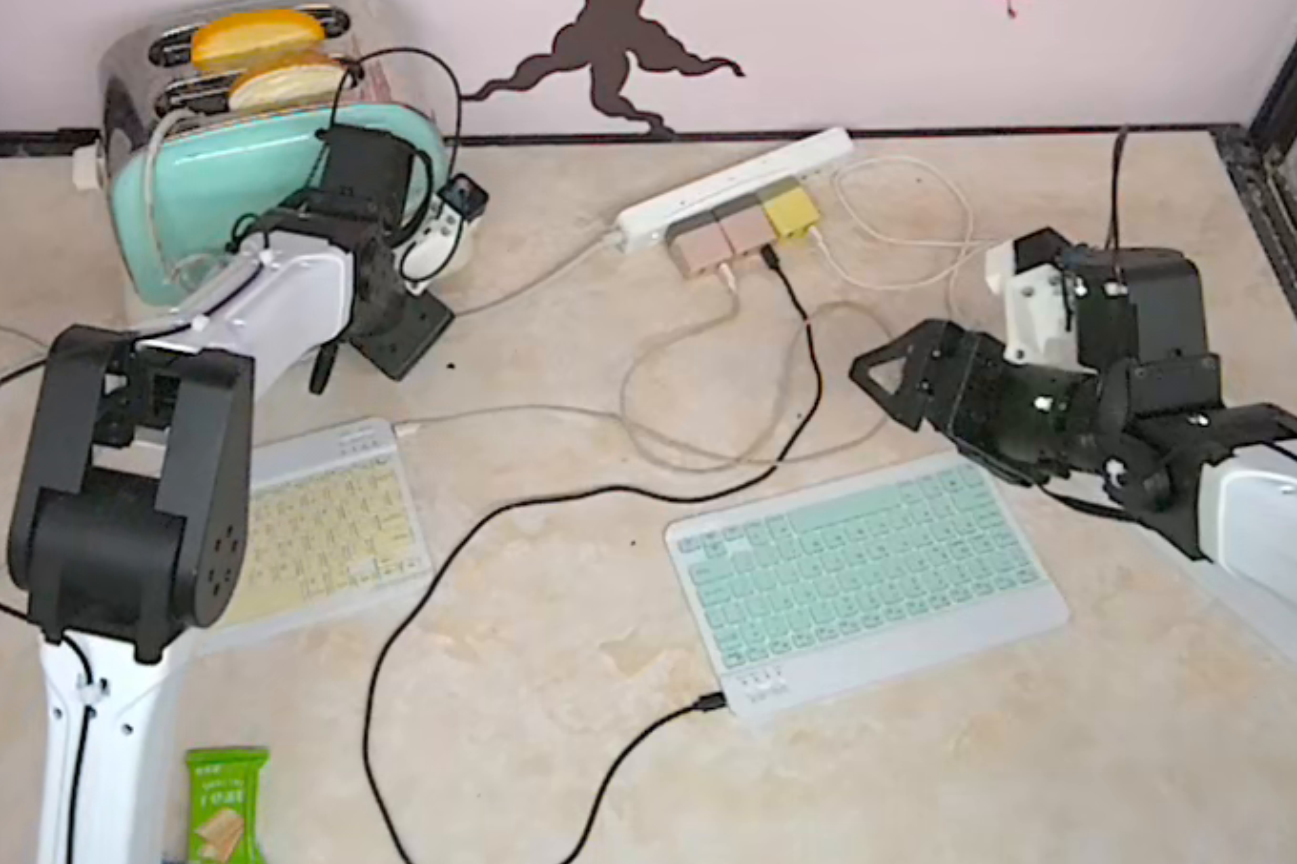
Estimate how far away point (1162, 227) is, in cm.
118.3
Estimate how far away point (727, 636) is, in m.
0.938
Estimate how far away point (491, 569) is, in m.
0.974
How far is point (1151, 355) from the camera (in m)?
0.710
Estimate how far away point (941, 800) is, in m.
0.871
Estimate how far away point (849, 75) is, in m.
1.242
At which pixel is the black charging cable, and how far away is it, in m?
(788, 288), 1.130 m
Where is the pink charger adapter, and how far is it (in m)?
(706, 250), 1.131 m
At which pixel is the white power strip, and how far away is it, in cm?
(641, 229), 113.0 cm
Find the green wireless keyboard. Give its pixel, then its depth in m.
(800, 596), 0.954 m
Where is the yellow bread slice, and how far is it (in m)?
(247, 39), 1.025 m
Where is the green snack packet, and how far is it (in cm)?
(227, 794), 86.0 cm
